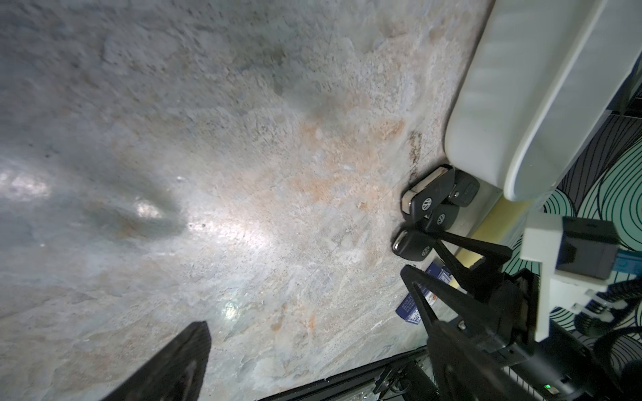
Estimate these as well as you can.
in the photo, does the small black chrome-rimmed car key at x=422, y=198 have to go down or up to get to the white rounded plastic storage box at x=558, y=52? up
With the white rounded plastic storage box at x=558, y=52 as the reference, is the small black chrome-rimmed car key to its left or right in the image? left
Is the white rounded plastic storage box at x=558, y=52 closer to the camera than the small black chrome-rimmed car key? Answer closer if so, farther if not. closer
